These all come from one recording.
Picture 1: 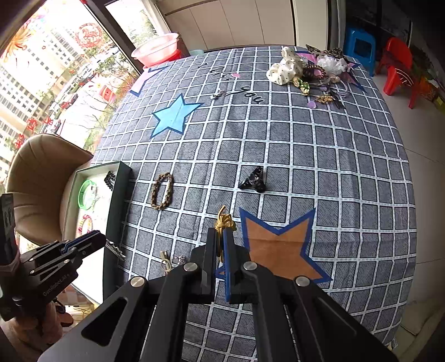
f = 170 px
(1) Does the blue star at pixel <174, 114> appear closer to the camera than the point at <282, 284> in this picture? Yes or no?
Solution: No
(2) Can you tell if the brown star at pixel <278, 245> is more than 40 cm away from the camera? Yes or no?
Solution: No
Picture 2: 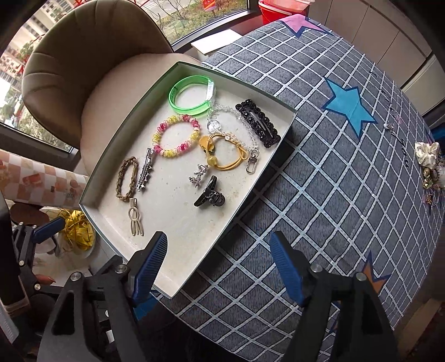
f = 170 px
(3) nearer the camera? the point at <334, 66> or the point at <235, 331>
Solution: The point at <235, 331>
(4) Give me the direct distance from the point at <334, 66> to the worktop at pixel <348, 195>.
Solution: 27.6 cm
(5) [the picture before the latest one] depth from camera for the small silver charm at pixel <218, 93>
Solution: 33.1 cm
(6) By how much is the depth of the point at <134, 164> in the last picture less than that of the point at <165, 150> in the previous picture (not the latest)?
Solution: 8.0 cm
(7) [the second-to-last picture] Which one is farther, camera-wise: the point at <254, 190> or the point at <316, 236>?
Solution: The point at <254, 190>
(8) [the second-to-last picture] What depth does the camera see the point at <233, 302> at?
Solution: 6.7 cm
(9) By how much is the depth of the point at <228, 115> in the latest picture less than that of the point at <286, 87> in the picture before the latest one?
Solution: 6.0 cm
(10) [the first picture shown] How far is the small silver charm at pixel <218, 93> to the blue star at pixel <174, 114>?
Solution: 10.9 cm
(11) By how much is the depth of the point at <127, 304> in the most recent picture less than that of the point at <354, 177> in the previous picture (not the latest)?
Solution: 14.9 cm
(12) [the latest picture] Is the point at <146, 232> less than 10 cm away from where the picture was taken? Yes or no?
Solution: No
